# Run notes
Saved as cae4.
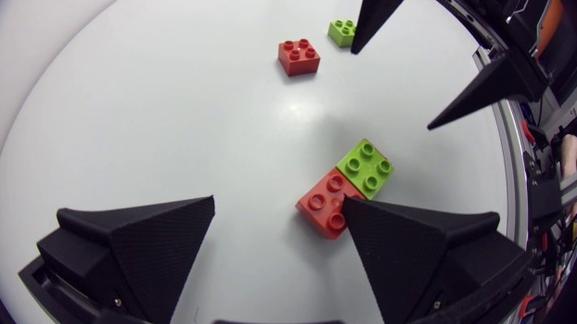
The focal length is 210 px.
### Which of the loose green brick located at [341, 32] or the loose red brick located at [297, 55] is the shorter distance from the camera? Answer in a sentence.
Of the loose green brick located at [341, 32] and the loose red brick located at [297, 55], the one in front from the camera's view is the loose red brick.

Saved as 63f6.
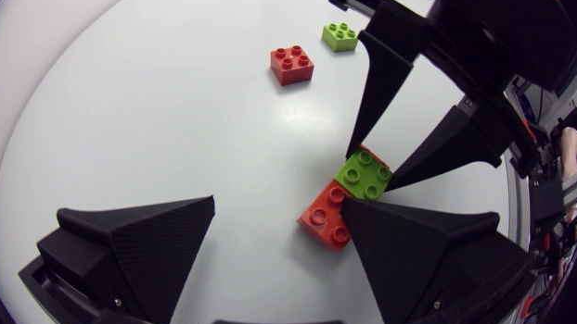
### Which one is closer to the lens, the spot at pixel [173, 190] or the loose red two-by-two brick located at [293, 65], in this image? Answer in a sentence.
In this photo, of the spot at pixel [173, 190] and the loose red two-by-two brick located at [293, 65], the one closer to the camera is the spot at pixel [173, 190].

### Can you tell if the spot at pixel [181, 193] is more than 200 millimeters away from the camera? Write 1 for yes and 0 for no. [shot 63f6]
0

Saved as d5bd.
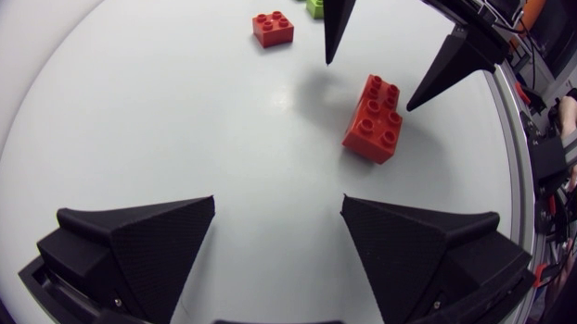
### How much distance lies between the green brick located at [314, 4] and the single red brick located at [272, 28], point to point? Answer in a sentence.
The green brick located at [314, 4] and the single red brick located at [272, 28] sit about 74 millimeters from each other.

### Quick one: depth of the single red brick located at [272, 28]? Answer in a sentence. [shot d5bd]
Seen from the camera, the single red brick located at [272, 28] lies at a depth of 162 millimeters.

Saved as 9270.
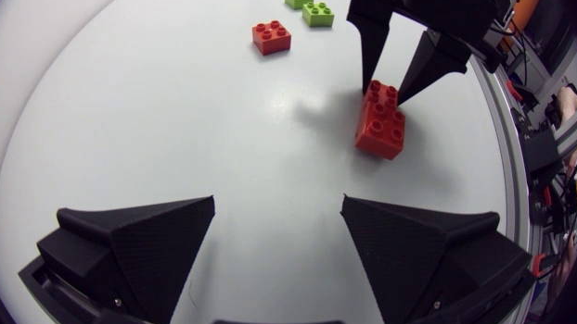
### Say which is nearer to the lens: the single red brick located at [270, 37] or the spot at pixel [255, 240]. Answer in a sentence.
In the depth comparison of the single red brick located at [270, 37] and the spot at pixel [255, 240], the closer one is the spot at pixel [255, 240].

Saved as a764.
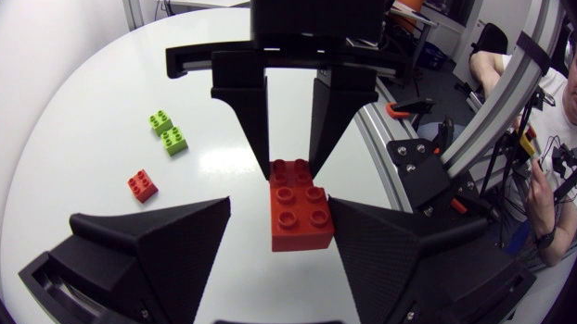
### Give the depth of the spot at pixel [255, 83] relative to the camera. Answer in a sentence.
The scene depth at the spot at pixel [255, 83] is 107 millimeters.

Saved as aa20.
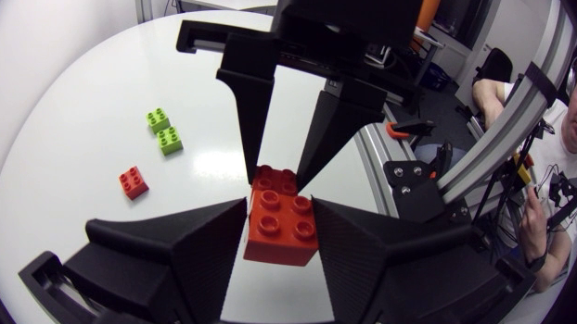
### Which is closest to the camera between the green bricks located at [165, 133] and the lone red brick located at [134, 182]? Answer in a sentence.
In the depth comparison of the green bricks located at [165, 133] and the lone red brick located at [134, 182], the closer one is the lone red brick.

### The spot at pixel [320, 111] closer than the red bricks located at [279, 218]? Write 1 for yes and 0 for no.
0

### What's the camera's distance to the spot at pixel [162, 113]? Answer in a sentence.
The range from the camera to the spot at pixel [162, 113] is 277 millimeters.

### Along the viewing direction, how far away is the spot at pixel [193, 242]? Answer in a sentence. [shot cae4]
The z-distance from the camera to the spot at pixel [193, 242] is 84 millimeters.

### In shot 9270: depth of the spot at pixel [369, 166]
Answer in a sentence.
Judging by eye, the spot at pixel [369, 166] is 154 millimeters from the camera.

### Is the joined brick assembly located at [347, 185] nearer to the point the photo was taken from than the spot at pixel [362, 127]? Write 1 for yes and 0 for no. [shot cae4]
1

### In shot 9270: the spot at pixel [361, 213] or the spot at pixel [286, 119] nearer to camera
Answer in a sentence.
Of the spot at pixel [361, 213] and the spot at pixel [286, 119], the one in front from the camera's view is the spot at pixel [361, 213].

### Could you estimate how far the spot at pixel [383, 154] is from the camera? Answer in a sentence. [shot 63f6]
From the lens, the spot at pixel [383, 154] is about 165 millimeters away.

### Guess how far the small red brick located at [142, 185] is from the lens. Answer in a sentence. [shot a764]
In camera coordinates, the small red brick located at [142, 185] has a depth of 220 millimeters.

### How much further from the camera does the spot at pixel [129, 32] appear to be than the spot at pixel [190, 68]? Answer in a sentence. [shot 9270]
The range offset of the spot at pixel [129, 32] beyond the spot at pixel [190, 68] is 30 millimeters.

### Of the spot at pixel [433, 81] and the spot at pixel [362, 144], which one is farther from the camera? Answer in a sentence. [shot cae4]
Between the spot at pixel [362, 144] and the spot at pixel [433, 81], the more distant from the lens is the spot at pixel [433, 81].

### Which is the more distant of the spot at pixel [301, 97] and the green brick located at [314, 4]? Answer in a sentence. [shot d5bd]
Comparing how far the spot at pixel [301, 97] and the green brick located at [314, 4] are from the camera, the farther is the green brick located at [314, 4].

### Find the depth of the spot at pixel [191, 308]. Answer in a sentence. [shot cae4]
From where the picture was taken, the spot at pixel [191, 308] is about 108 millimeters away.

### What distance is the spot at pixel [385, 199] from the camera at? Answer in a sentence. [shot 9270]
The camera is separated from the spot at pixel [385, 199] by 145 millimeters.

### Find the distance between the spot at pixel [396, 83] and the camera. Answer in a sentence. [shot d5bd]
The photo places the spot at pixel [396, 83] at a depth of 173 millimeters.

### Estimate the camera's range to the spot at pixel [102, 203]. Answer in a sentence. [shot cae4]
The spot at pixel [102, 203] has a depth from the camera of 124 millimeters.

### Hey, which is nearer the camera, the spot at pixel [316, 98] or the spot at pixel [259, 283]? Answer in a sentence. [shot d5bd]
Comparing the spot at pixel [316, 98] and the spot at pixel [259, 283], the smaller distance from the camera belongs to the spot at pixel [259, 283].

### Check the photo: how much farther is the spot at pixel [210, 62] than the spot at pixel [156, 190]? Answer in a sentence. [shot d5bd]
Behind the spot at pixel [156, 190], at a greater camera distance, sits the spot at pixel [210, 62], by 41 millimeters.

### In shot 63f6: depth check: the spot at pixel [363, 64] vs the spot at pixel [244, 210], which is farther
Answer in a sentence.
Out of the spot at pixel [363, 64] and the spot at pixel [244, 210], the one further from the camera is the spot at pixel [363, 64].

